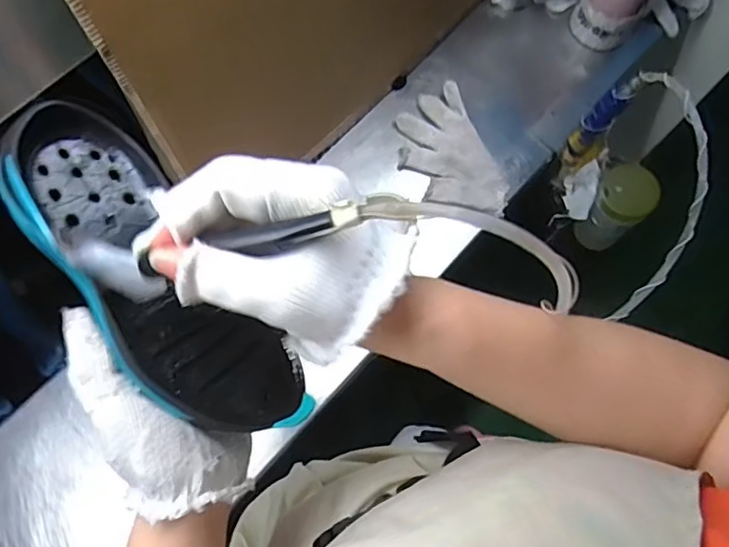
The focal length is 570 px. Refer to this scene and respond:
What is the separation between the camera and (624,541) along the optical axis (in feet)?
0.668

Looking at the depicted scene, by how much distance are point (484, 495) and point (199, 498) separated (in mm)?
147

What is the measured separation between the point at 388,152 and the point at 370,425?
0.385 m

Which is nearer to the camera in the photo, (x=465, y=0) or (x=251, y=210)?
(x=251, y=210)

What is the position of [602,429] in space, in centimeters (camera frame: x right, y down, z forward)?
(12.2, 8.0, 29.4)

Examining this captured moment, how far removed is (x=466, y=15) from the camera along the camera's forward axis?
0.806m

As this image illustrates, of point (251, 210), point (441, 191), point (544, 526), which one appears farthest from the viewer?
point (441, 191)

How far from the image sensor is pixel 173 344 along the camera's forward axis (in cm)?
31.4

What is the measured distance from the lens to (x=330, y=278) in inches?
9.84

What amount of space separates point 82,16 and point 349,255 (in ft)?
0.777

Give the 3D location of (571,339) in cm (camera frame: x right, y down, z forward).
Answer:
(10.6, 3.4, 29.5)

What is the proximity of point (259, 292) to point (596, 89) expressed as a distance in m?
0.721

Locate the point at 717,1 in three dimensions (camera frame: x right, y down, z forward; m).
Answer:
(0.528, -0.407, 0.860)

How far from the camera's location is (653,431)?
0.287 meters

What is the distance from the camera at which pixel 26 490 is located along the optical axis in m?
0.594

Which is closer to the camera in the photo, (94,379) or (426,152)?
(94,379)

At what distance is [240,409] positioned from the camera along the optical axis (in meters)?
0.320

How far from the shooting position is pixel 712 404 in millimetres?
286

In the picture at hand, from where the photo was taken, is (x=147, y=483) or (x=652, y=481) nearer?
(x=652, y=481)

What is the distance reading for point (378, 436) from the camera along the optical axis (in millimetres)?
824

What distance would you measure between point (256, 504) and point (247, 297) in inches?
10.83

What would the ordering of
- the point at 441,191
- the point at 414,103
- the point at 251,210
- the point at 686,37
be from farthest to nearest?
the point at 686,37
the point at 414,103
the point at 441,191
the point at 251,210

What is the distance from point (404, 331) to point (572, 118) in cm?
61.0
